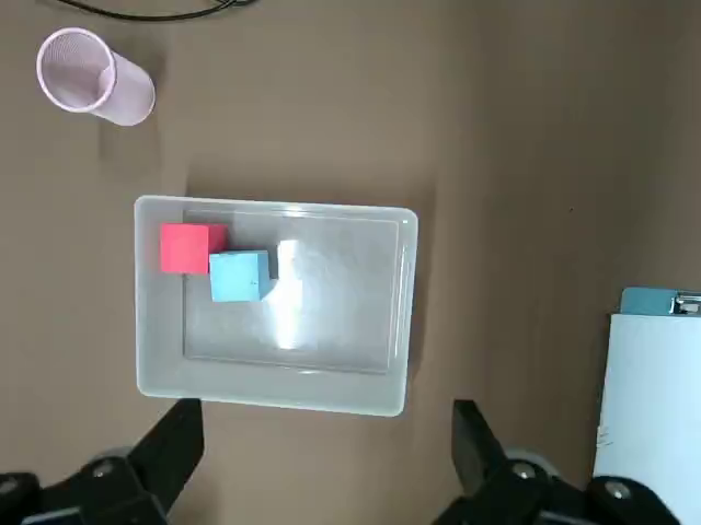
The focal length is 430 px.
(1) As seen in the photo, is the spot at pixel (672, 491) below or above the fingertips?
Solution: In the photo, the spot at pixel (672, 491) is below the fingertips.
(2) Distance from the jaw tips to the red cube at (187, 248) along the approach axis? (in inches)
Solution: About 14.5in.
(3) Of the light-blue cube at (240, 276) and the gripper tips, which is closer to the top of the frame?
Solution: The light-blue cube at (240, 276) is nearer the top of the frame than the gripper tips.
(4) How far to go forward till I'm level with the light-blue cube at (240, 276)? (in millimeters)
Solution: Estimated 367mm.
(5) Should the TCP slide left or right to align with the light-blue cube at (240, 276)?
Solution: It's left for the light-blue cube at (240, 276).
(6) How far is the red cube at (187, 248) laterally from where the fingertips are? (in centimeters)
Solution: 20.1cm to the left, more or less.
